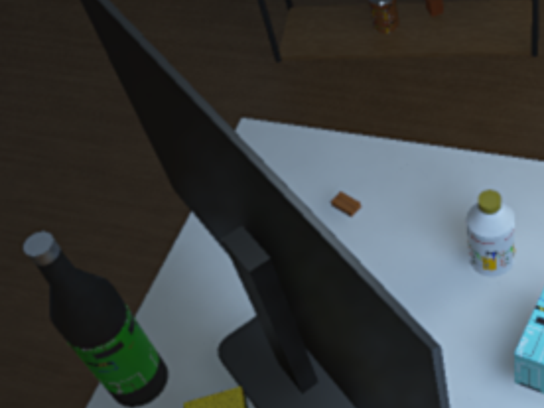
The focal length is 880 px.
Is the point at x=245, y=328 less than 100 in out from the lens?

Yes

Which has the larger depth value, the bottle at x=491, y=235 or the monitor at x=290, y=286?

The bottle

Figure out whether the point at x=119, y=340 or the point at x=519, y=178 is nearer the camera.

The point at x=119, y=340

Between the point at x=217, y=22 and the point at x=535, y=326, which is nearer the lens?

The point at x=535, y=326

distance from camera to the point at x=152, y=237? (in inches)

Approx. 86.0 in

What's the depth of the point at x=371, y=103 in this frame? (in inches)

Approx. 91.0 in

